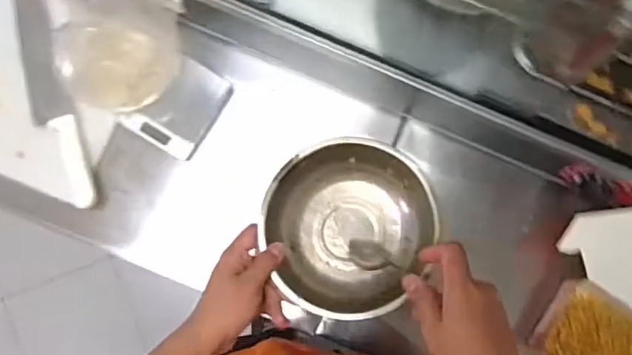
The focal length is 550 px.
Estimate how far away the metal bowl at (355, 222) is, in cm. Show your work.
Endpoints: (348, 137), (348, 321)
Physical size ≈ 21.7 cm
Size in the image = 321 − 137 = 184 px
Distance = focal length × physical size / size in the image = 550 × 21.7 / 184 = 64.9 cm
